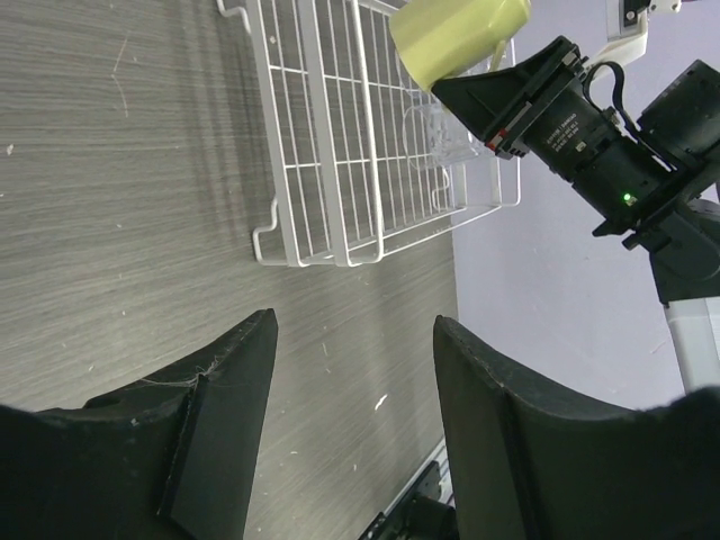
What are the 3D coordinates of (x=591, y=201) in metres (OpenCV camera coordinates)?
(0.192, -0.058, 0.363)

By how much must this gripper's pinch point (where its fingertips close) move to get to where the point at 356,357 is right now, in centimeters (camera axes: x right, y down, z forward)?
(-0.3, 9.0, 40.3)

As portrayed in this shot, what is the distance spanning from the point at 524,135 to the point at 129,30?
319 mm

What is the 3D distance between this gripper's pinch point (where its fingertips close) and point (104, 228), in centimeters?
23.9

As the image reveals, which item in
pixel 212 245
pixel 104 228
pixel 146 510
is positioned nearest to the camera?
pixel 146 510

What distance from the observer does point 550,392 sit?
8.2 cm

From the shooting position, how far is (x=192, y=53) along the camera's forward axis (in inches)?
14.07

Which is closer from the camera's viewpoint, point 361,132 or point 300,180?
point 300,180

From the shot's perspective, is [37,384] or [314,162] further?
[314,162]

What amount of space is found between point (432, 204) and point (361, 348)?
0.286 metres

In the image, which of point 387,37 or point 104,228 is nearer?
point 104,228

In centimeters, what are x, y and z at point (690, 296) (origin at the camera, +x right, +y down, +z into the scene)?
(25.5, 1.9, 33.6)

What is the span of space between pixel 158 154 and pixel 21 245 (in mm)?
115

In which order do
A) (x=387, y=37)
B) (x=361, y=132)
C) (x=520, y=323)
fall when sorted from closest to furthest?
(x=361, y=132) < (x=387, y=37) < (x=520, y=323)

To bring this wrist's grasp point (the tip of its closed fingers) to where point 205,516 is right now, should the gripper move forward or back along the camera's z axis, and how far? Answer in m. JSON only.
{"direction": "back", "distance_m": 0.067}

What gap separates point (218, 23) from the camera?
377mm

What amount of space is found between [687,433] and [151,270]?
34.9 cm

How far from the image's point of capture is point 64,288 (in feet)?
0.931

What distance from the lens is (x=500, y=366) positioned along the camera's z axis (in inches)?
3.81

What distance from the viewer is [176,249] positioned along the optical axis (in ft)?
1.145

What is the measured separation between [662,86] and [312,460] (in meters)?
0.689

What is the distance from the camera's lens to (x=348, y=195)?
1.751ft

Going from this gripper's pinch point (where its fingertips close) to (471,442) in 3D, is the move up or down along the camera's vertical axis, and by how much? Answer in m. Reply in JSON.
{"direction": "down", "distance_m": 0.022}

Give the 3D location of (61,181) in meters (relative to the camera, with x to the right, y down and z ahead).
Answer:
(-0.194, -0.058, 0.281)

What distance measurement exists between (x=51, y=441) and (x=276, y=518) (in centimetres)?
46.5

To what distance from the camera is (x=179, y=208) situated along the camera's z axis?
1.152ft

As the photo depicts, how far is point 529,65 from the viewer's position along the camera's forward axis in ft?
1.170
